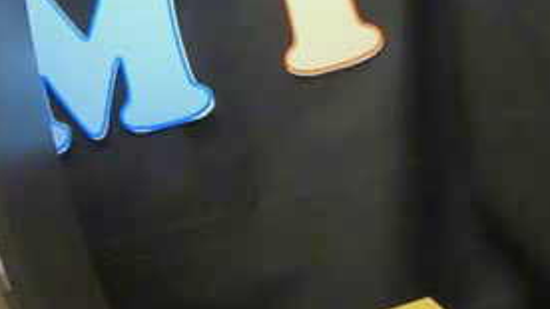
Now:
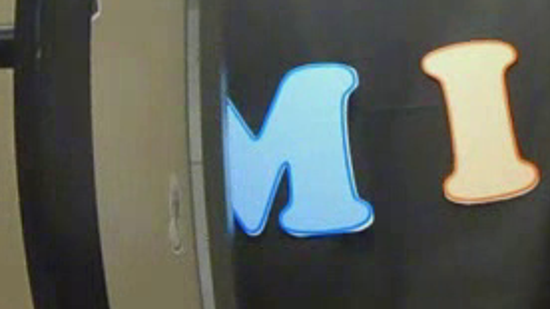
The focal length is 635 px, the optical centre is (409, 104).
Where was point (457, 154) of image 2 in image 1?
[294, 26]
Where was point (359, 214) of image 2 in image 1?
[199, 100]
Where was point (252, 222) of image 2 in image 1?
[94, 124]
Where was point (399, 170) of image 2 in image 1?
[236, 50]
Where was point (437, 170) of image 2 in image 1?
[275, 45]
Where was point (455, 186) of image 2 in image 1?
[296, 59]
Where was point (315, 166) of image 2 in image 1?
[148, 56]
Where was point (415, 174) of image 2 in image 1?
[253, 52]
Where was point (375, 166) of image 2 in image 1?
[210, 48]
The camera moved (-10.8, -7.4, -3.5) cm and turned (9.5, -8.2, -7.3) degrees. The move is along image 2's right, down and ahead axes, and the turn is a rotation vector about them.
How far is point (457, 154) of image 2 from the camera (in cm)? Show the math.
In image 1: (294, 26)
Lens distortion: too large to triangulate
Depth ≈ 102.2 cm
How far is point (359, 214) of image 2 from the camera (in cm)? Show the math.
In image 1: (199, 100)
Lens distortion: too large to triangulate
Depth ≈ 97.0 cm
